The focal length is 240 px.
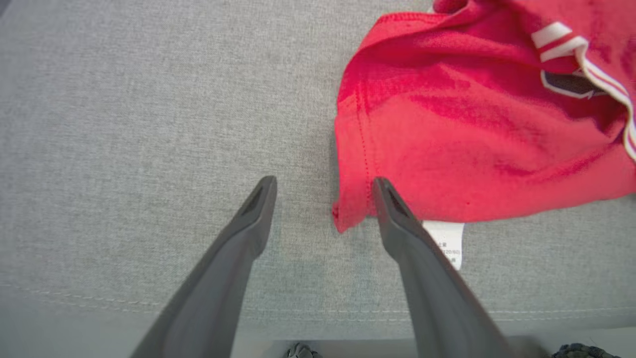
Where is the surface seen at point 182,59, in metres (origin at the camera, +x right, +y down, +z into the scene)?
(-0.083, -0.068, 0.145)

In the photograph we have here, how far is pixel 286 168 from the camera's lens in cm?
13.9

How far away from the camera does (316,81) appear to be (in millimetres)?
150

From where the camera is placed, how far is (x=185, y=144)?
13.5cm

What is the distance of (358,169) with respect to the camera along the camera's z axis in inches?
5.02

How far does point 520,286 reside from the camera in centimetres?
14.8

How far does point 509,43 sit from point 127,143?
0.221 meters

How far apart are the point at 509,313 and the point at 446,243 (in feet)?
0.202

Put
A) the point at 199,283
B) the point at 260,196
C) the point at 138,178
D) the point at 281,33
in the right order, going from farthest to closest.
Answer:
the point at 281,33, the point at 138,178, the point at 260,196, the point at 199,283

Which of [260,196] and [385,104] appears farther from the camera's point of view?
[385,104]

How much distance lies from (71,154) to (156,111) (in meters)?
0.052

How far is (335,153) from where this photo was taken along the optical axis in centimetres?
14.3

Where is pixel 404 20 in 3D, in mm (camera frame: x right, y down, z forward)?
(46, -81, 129)

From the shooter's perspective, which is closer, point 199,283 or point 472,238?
point 199,283

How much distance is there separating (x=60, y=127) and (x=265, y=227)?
143 millimetres

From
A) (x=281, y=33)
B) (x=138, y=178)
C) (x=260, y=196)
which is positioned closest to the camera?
(x=260, y=196)

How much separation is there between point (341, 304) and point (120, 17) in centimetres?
22.6

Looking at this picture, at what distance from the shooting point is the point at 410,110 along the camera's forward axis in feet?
0.453

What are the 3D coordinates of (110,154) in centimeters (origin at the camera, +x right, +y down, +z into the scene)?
(-11.5, -0.9, 13.0)

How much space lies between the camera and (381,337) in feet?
0.449

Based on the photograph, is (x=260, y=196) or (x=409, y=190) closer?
(x=260, y=196)

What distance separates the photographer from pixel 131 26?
0.149 metres

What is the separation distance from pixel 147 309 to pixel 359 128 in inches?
5.93
